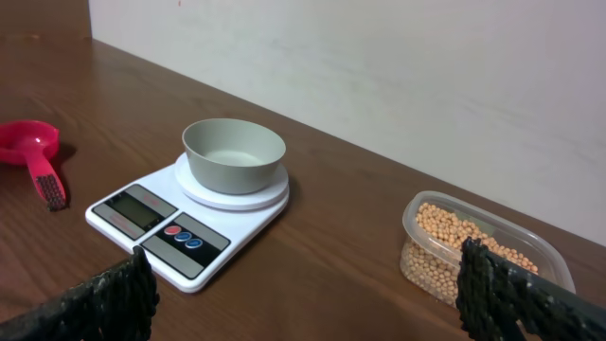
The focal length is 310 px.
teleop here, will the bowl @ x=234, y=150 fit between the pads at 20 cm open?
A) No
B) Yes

B) Yes

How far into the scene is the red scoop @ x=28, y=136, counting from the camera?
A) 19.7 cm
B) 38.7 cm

B) 38.7 cm

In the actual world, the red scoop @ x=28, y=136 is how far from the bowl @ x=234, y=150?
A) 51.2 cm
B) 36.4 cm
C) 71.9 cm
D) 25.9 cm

D) 25.9 cm

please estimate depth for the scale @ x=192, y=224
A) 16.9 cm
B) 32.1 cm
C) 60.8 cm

B) 32.1 cm

